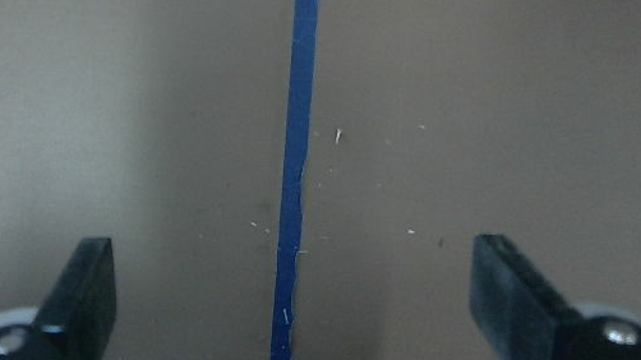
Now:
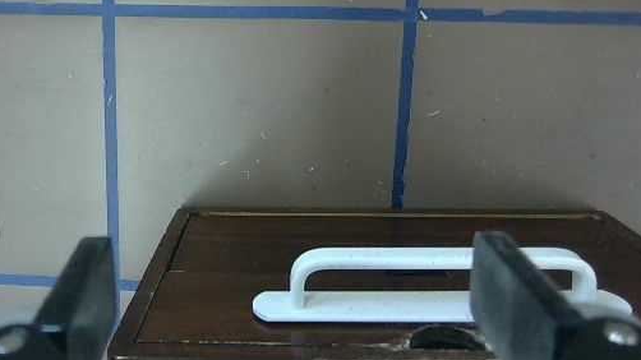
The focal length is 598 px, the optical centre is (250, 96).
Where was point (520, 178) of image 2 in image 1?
out of view
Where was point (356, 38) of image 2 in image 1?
out of view
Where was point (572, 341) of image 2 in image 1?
on the gripper
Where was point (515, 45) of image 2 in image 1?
out of view
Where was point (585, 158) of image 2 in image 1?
out of view
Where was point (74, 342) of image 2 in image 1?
on the gripper
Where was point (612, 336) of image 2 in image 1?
on the gripper
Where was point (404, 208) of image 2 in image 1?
out of view
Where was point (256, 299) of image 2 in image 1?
out of view
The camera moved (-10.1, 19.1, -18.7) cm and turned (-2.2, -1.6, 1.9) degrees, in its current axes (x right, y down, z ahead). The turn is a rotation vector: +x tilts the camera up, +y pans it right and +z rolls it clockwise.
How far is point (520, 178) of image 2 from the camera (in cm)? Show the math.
In image 1: out of view, so can't triangulate
Estimated depth ≈ 48.2 cm
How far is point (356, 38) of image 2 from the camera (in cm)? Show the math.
In image 1: out of view, so can't triangulate
Estimated depth ≈ 47.1 cm
